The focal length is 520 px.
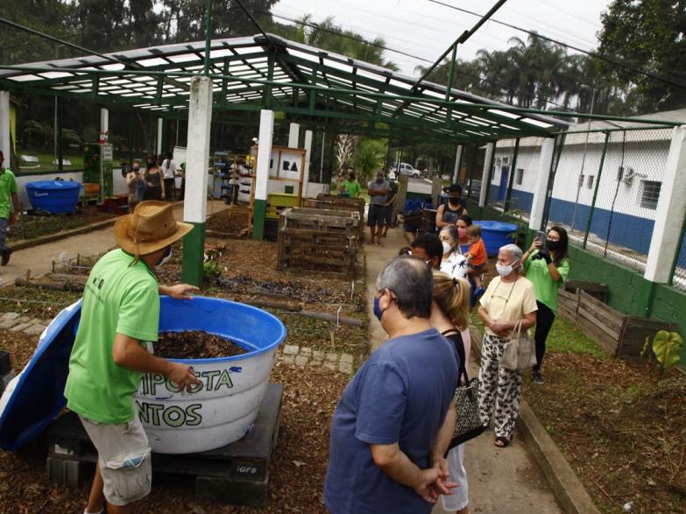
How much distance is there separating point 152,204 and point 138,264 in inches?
16.4

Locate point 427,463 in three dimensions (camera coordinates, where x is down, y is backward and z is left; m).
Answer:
(0.83, -2.11, -0.34)

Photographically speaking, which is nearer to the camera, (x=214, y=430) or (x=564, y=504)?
(x=214, y=430)

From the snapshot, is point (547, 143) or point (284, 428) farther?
point (547, 143)

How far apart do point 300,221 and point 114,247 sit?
412 cm

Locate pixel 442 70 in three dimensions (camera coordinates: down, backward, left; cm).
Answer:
(-2093, -5933, -1116)

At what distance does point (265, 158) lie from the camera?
12.6 metres

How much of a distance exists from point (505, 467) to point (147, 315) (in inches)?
129

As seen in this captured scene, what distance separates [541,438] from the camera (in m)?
4.52

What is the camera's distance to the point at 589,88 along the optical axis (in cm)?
6085

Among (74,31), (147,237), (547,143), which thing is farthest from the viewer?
(74,31)

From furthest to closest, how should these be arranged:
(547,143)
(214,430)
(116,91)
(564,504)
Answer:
(116,91)
(547,143)
(564,504)
(214,430)

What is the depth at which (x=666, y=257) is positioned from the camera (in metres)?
6.96

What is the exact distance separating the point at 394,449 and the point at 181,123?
27252mm

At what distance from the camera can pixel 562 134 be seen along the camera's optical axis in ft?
37.1

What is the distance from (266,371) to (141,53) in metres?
10.4

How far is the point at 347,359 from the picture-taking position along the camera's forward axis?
19.1 ft

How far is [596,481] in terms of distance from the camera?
4.01m

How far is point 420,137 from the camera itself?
1848 centimetres

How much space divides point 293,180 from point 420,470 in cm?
1274

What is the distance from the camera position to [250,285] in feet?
27.1

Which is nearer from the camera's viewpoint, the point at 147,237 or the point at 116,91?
the point at 147,237

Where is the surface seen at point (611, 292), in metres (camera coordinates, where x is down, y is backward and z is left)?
(0.57, -8.38, -4.21)
